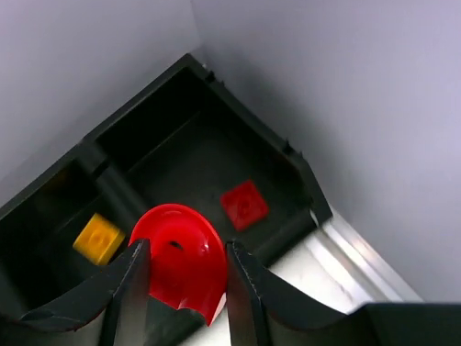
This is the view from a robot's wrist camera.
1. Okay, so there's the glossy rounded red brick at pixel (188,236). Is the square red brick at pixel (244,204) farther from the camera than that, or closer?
farther
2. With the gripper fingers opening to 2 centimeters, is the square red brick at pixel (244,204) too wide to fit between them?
yes
